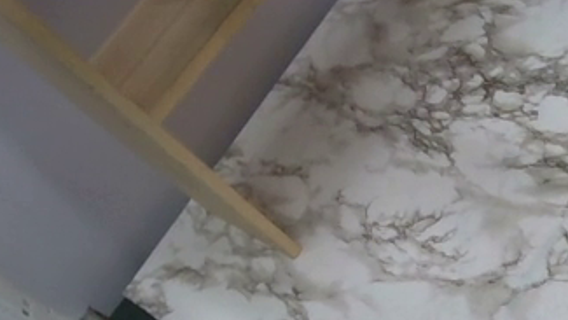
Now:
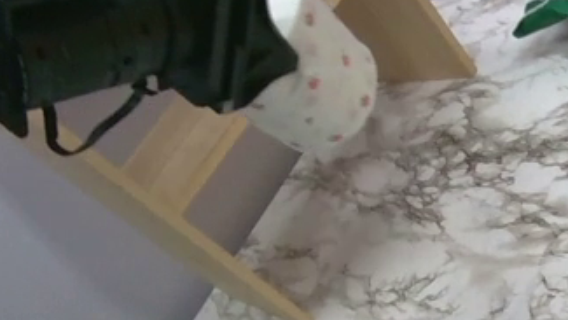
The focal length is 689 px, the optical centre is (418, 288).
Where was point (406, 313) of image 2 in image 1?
[406, 254]
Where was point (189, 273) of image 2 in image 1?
[163, 181]
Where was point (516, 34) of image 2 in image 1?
out of view
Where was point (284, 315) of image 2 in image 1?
[267, 240]
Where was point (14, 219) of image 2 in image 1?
out of view
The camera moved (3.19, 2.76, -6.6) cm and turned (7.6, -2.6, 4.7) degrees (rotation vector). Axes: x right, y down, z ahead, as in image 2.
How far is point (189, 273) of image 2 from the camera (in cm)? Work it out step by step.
Same point in image 1: (163, 181)
Lens distortion: small
Without the rotation = (163, 181) rotated by (-7.6, 2.6, -4.7) degrees = (196, 293)
Shift in y = 293 - 273 = 20 px
Pixels from centre = 293 - 288 = 5 px
Depth = (focal length × move down - pixels from centre × move ahead) / shift = (689 × 2.76 - 5 × (-6.6)) / 20 = (1901.64 - (-33)) / 20 = 1934.64 / 20 = 96.7 cm
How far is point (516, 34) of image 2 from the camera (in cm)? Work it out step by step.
Same point in image 1: out of view, so can't triangulate
Depth by eye ≈ 80.5 cm
